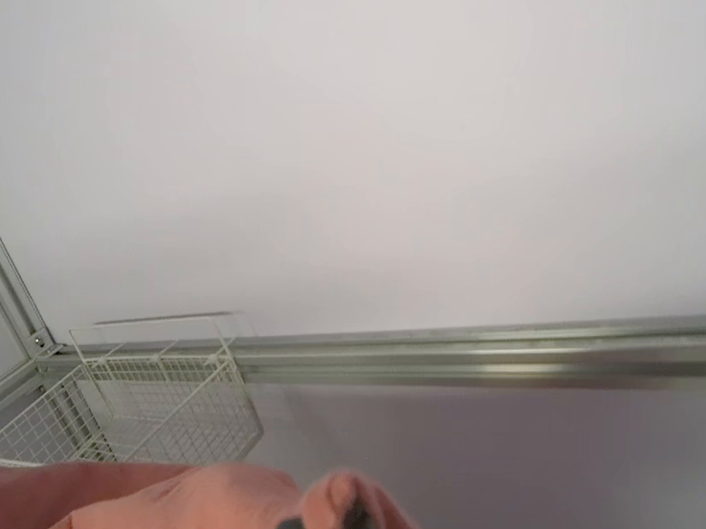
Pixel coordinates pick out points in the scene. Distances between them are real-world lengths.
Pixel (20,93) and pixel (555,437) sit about 0.575 m from each other.
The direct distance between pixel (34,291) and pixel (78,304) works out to 0.082 m.
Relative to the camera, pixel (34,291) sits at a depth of 0.711 m.
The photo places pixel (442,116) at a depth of 0.380 m.
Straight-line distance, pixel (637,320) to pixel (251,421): 0.376 m.
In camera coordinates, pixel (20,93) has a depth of 0.555 m.
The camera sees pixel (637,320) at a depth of 0.387 m.
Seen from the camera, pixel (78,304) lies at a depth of 0.678 m.
